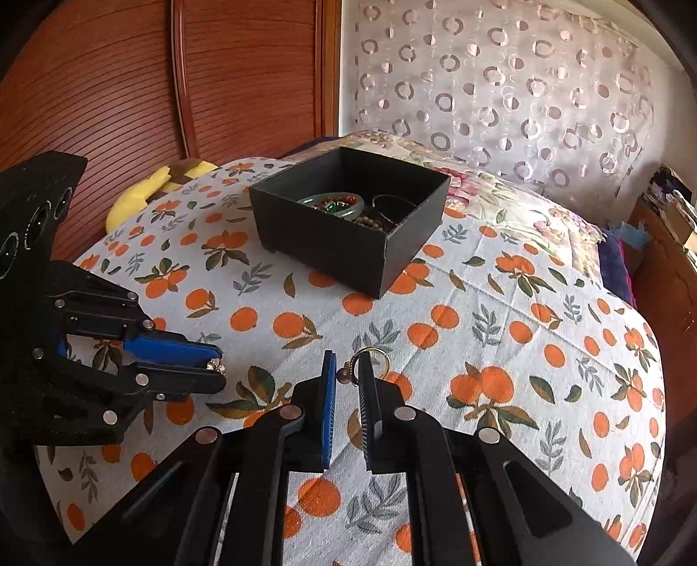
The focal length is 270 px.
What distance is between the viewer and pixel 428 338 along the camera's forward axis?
0.553 ft

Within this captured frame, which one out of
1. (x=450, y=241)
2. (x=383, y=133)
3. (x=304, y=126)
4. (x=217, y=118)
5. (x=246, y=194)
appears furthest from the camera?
(x=383, y=133)

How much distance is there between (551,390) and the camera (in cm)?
13.5

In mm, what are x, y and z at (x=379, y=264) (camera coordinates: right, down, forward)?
(19, -11, 166)

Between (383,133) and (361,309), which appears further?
(383,133)

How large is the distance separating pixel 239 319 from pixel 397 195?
18.6 cm

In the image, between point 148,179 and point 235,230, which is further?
point 148,179

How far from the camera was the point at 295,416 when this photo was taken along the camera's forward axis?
7.4 cm

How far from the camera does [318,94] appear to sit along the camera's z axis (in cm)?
109.2

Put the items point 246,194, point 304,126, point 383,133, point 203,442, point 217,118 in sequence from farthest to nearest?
point 383,133
point 304,126
point 217,118
point 246,194
point 203,442

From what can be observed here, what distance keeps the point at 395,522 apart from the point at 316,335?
4.74 inches

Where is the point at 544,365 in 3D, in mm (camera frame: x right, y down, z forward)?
(139, 57, 149)

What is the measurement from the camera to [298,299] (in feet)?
0.625

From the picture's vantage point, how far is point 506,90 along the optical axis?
4.065 feet

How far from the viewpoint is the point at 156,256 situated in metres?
0.228

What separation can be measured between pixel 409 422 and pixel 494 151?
6.813 ft

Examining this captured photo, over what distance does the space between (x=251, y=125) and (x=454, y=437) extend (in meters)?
1.143

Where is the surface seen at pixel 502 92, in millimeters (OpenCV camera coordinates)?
(1031, -1293, 1260)

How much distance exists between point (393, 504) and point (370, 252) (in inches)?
5.59

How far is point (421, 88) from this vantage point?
1.565 m

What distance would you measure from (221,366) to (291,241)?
10.8 cm

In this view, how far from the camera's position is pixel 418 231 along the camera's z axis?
0.654ft

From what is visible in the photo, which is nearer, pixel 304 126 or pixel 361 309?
pixel 361 309
